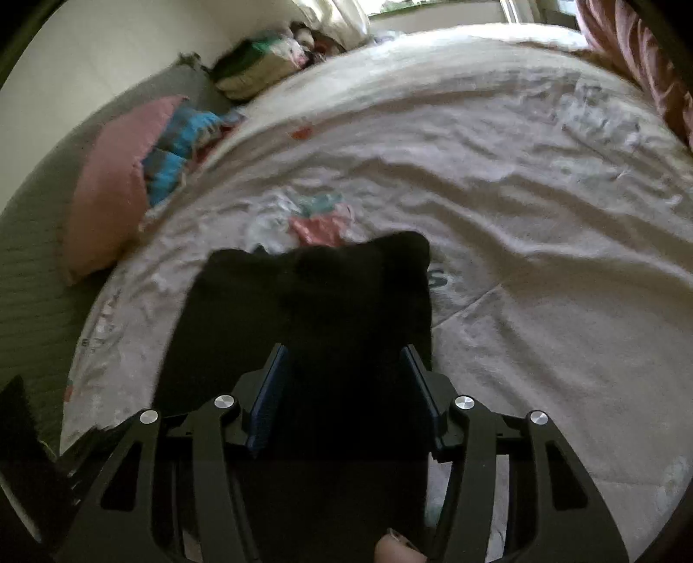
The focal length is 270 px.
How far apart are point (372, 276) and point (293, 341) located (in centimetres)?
6.5

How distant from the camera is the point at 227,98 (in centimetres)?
127.3

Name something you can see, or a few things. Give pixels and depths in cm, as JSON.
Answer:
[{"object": "garment", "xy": [312, 293], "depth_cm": 17.5}]

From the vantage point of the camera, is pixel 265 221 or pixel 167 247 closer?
pixel 265 221

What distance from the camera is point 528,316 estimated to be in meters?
0.128

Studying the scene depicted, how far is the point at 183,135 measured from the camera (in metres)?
0.612

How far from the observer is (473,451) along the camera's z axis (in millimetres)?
54

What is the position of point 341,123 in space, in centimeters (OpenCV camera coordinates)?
(-0.5, -25.1, 36.0)

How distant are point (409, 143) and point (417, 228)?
0.427 ft

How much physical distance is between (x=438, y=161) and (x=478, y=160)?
39 mm

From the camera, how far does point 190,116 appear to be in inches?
25.64

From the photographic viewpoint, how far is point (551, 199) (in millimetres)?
148

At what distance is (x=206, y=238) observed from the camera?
361 mm

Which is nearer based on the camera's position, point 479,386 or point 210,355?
point 479,386

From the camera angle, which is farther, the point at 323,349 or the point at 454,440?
the point at 323,349

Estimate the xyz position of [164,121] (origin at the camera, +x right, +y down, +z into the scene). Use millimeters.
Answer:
(-589, -532, 594)

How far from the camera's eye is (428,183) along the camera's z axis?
0.214m

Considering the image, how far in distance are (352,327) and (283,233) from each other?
0.164 metres
